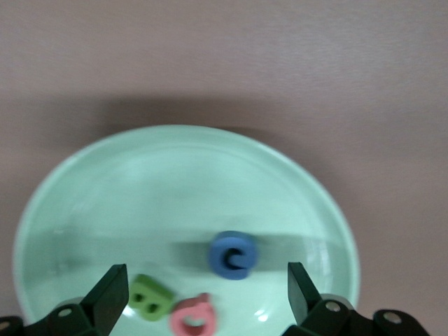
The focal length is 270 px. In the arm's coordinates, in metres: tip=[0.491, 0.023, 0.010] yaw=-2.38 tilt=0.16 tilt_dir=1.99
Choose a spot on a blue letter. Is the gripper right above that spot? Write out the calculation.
Blue letter: pixel (232, 254)
Going straight down, the gripper lands at: (208, 262)
Offset right in the picture ≈ 0.015 m
Offset up in the picture ≈ 0.004 m
Picture right, in the arm's axes = (cos(yaw), sin(yaw)) = (cos(-2.38), sin(-2.38)) = (-0.724, -0.690)
Picture up, in the arm's axes = (-sin(yaw), cos(yaw)) = (0.690, -0.724)
Move = offset right × picture right + offset up × picture up = 0.015 × (-0.724, -0.690) + 0.004 × (0.690, -0.724) = (-0.008, -0.013) m
Goal = tip + move = (0.491, 0.023) + (-0.008, -0.013) = (0.483, 0.010) m
Distance to move = √((-0.008)² + (-0.013)²) = 0.015 m
Lined up (within 0.02 m)? 0.015 < 0.02, so yes
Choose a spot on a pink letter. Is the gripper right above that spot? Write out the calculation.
Pink letter: pixel (194, 315)
Going straight down, the gripper lands at: (208, 262)
Offset right in the picture ≈ -0.012 m
Offset up in the picture ≈ -0.044 m
Picture right, in the arm's axes = (cos(yaw), sin(yaw)) = (cos(-2.38), sin(-2.38)) = (-0.724, -0.690)
Picture up, in the arm's axes = (-sin(yaw), cos(yaw)) = (0.690, -0.724)
Move = offset right × picture right + offset up × picture up = -0.012 × (-0.724, -0.690) + (-0.044) × (0.690, -0.724) = (-0.022, 0.040) m
Goal = tip + move = (0.491, 0.023) + (-0.022, 0.040) = (0.469, 0.063) m
Distance to move = √((-0.022)² + 0.040²) = 0.046 m
Lined up (within 0.02 m)? 0.046 ≥ 0.02, so no
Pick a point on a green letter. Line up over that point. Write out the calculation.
Green letter: pixel (150, 297)
Going straight down, the gripper lands at: (208, 262)
Offset right in the picture ≈ -0.040 m
Offset up in the picture ≈ -0.029 m
Picture right, in the arm's axes = (cos(yaw), sin(yaw)) = (cos(-2.38), sin(-2.38)) = (-0.724, -0.690)
Picture up, in the arm's axes = (-sin(yaw), cos(yaw)) = (0.690, -0.724)
Move = offset right × picture right + offset up × picture up = -0.040 × (-0.724, -0.690) + (-0.029) × (0.690, -0.724) = (0.009, 0.049) m
Goal = tip + move = (0.491, 0.023) + (0.009, 0.049) = (0.500, 0.072) m
Distance to move = √(0.009² + 0.049²) = 0.050 m
Already lined up (within 0.02 m)? 0.050 ≥ 0.02, so no
